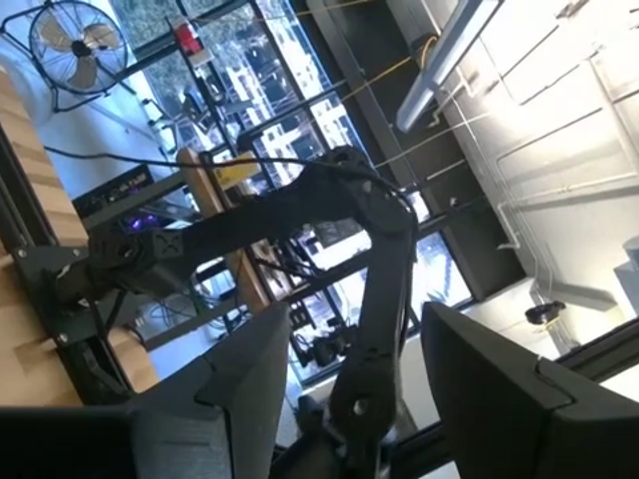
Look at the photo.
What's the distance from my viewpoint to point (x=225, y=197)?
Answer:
About 1.98 m.
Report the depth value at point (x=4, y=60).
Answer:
Roughly 2.49 m from the viewpoint.
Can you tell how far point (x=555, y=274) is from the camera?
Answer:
Somewhere near 4.42 m.
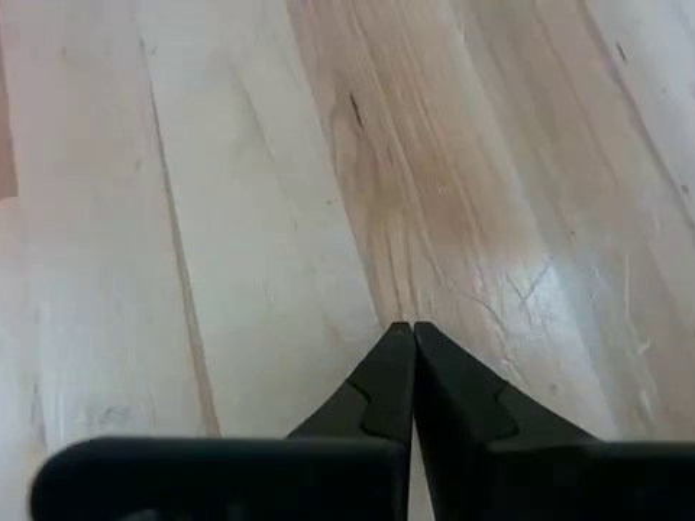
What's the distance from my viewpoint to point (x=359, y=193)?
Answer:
About 0.11 m.
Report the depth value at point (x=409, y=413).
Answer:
Roughly 0.06 m from the viewpoint.
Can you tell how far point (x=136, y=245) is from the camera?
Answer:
Somewhere near 0.11 m.
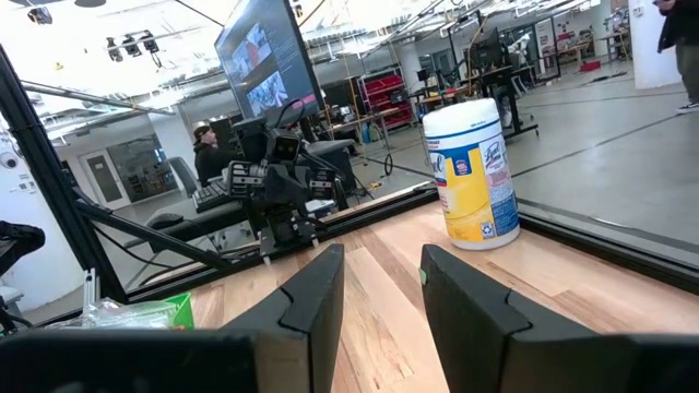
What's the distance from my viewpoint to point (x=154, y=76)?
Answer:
About 4.89 m.
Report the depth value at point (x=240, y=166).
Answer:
Roughly 0.55 m from the viewpoint.
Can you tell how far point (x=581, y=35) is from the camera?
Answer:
Somewhere near 5.57 m.
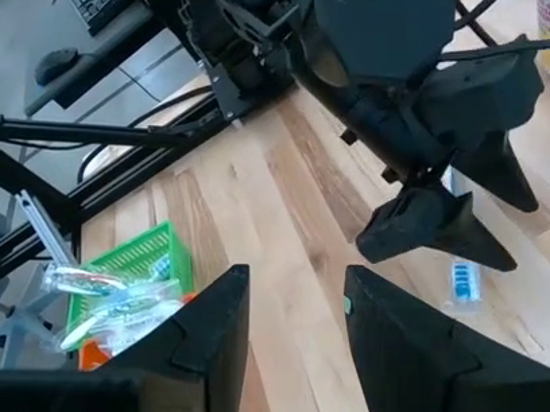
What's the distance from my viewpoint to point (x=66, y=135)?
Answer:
About 0.58 m.
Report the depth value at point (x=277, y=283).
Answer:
Roughly 0.46 m from the viewpoint.
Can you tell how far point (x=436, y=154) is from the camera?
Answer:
Somewhere near 0.28 m.
